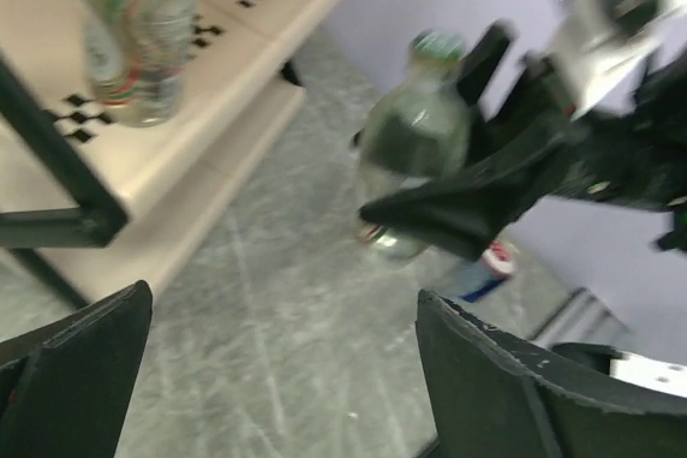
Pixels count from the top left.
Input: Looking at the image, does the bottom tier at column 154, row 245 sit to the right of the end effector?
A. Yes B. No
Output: B.
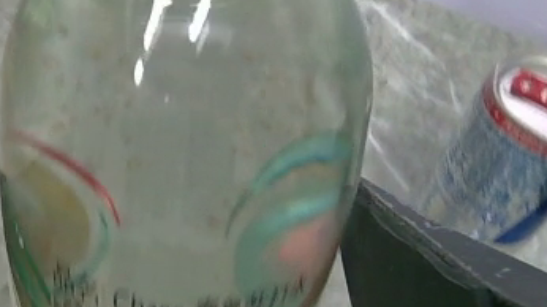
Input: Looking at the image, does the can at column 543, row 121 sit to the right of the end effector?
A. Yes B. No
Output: A.
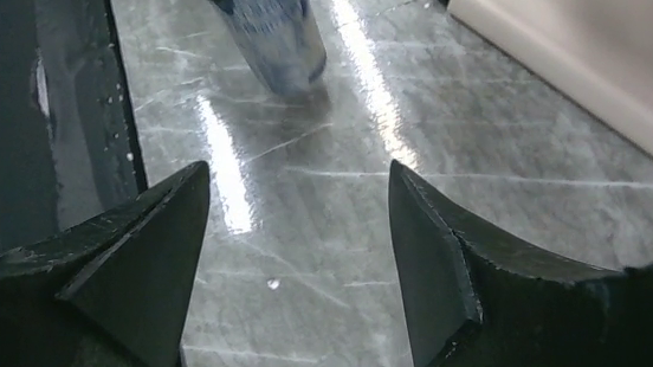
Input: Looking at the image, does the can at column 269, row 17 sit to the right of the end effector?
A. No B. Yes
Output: A.
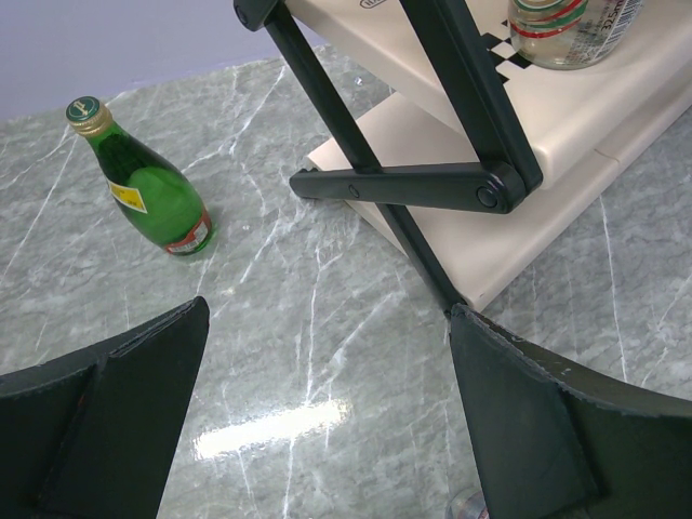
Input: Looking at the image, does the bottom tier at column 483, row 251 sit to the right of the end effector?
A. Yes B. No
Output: A.
